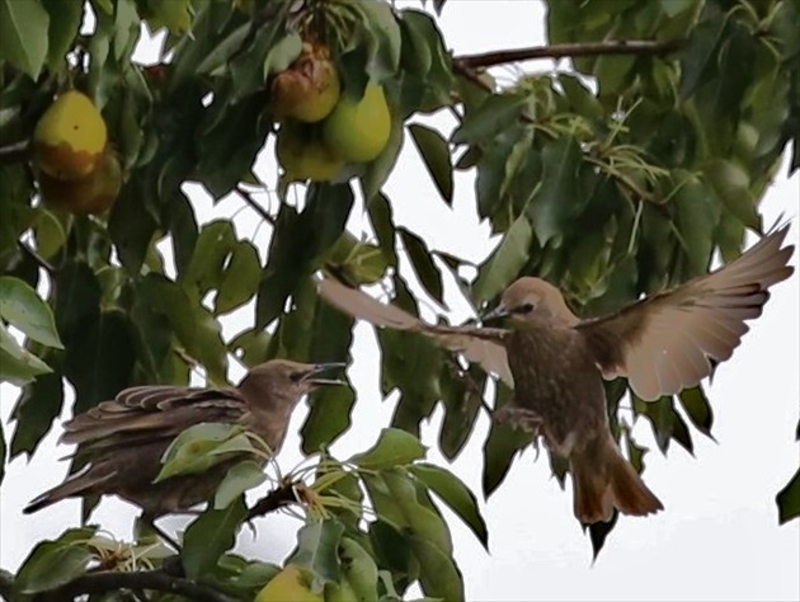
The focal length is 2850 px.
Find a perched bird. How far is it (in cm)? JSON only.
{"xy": [159, 421], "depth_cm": 151.4}
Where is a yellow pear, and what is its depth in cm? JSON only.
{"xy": [70, 137], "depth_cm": 181.5}
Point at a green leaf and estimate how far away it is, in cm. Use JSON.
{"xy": [556, 189], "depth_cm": 179.8}
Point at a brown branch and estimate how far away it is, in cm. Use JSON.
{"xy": [568, 52], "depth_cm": 199.4}
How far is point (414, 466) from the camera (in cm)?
158.5
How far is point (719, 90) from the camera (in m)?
1.941
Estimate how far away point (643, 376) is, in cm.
130.1
